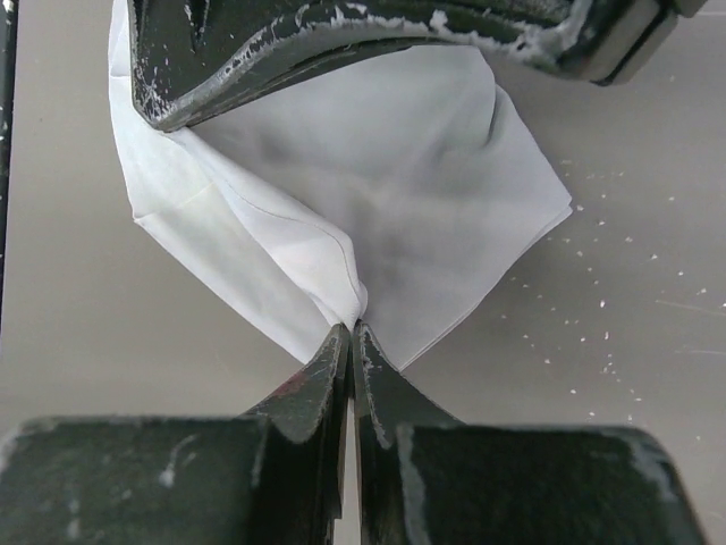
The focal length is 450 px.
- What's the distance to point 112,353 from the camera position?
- The depth is 8.0 inches.
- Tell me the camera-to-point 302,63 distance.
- It's 3.5 inches away.
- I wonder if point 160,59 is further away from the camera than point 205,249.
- No.
